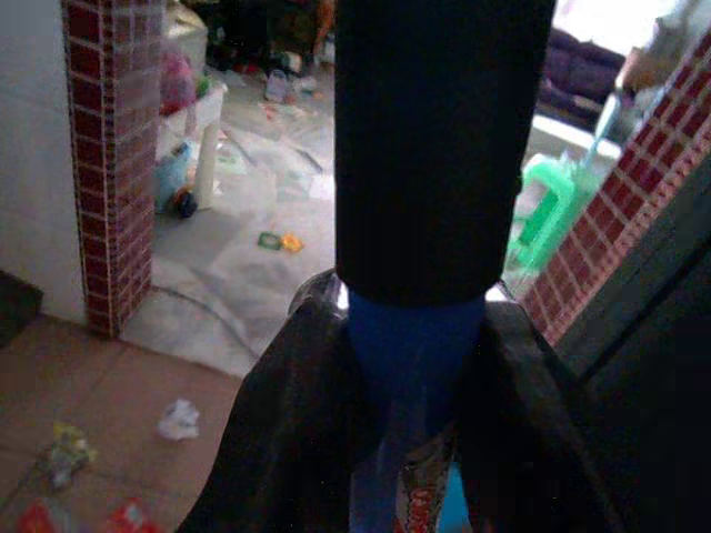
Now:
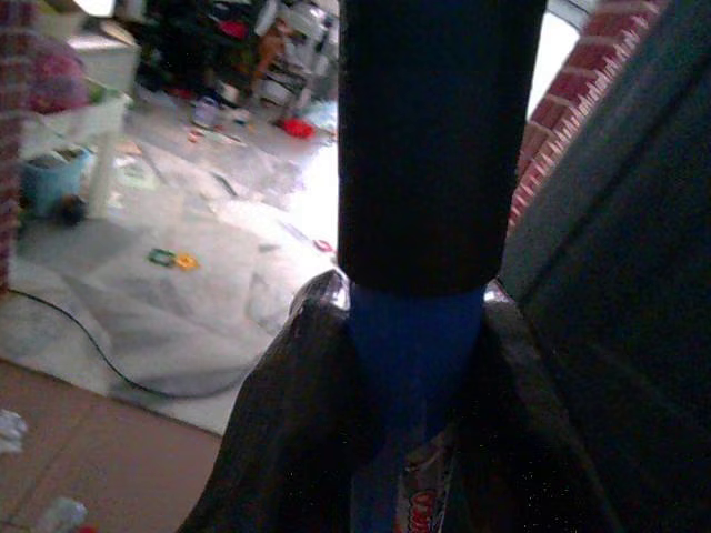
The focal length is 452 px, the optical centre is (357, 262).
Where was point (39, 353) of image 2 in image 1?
[188, 344]
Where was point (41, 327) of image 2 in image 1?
[184, 319]
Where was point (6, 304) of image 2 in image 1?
[151, 300]
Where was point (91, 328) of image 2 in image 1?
[225, 316]
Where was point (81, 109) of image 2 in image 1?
[192, 106]
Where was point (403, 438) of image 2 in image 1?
on the gripper
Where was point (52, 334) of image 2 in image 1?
[195, 325]
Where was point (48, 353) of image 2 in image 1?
[196, 344]
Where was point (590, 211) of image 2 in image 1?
out of view
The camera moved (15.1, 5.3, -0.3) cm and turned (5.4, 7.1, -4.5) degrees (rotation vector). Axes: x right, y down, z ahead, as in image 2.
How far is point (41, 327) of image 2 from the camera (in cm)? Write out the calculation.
Same point in image 1: (184, 319)
Lens distortion: small
Without the rotation = (184, 319) rotated by (-5.4, -7.1, 4.5) degrees = (107, 350)
Disparity in x = 107 − 41 = 66 px
Pixels from centre = 107 − 357 = -250 px
Depth = (focal length × move right − pixels from centre × move ahead) / disparity = (452 × 15.1 − (-250) × (-0.3)) / 66 = (6825.2 − 75) / 66 = 6750.2 / 66 = 102.3 cm
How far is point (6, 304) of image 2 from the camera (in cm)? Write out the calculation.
Same point in image 1: (151, 300)
Lens distortion: small
Without the rotation = (151, 300) rotated by (-5.4, -7.1, 4.5) degrees = (72, 328)
Disparity in x = 72 − 6 = 66 px
Pixels from centre = 72 − 357 = -285 px
Depth = (focal length × move right − pixels from centre × move ahead) / disparity = (452 × 15.1 − (-285) × (-0.3)) / 66 = (6825.2 − 85.5) / 66 = 6739.7 / 66 = 102.1 cm
